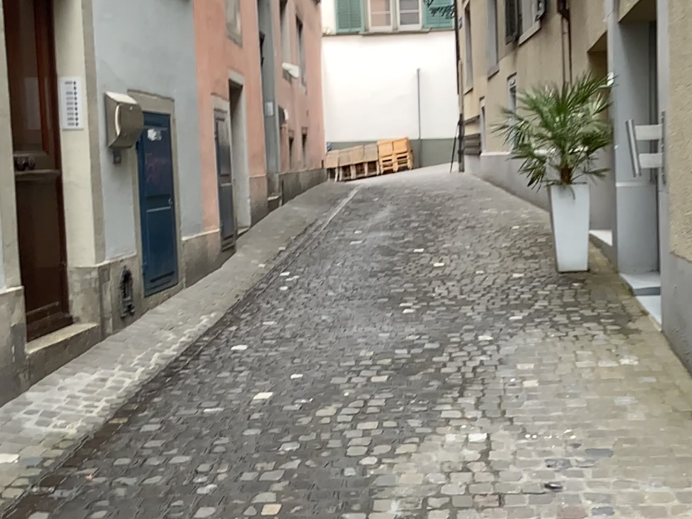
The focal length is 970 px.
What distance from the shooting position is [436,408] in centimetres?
453

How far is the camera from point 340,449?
13.5ft

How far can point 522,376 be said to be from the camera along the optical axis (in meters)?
4.94

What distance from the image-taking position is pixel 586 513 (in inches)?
130

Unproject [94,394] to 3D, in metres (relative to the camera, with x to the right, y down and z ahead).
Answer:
(-1.28, 0.69, 5.10)

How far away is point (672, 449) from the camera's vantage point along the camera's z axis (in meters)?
3.82

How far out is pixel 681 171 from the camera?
4667 mm

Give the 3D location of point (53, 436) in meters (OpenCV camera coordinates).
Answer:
(-1.31, 0.79, 4.51)

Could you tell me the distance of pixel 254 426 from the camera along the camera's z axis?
451 cm

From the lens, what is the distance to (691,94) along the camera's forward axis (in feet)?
14.5

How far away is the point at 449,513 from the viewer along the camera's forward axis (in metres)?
3.40
